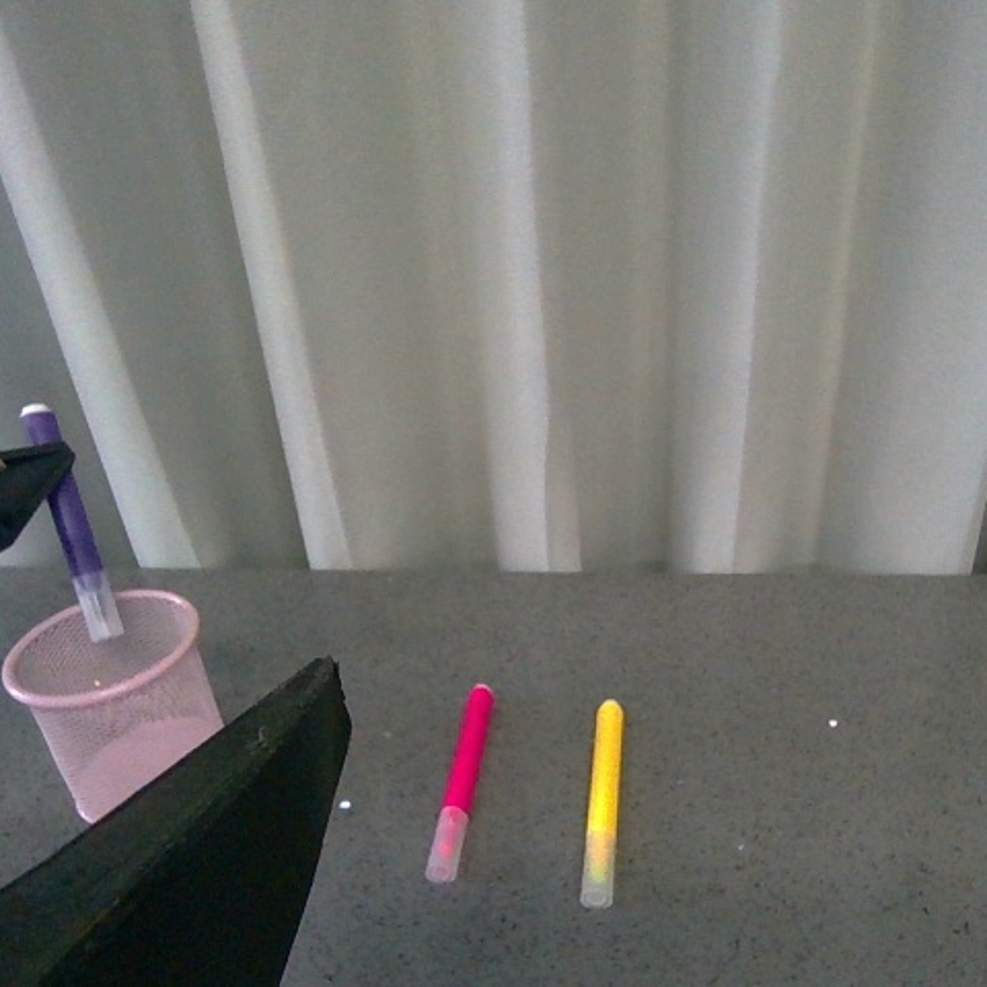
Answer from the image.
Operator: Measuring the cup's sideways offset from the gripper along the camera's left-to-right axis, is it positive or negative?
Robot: Negative
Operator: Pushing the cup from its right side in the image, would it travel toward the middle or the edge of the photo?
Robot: The edge
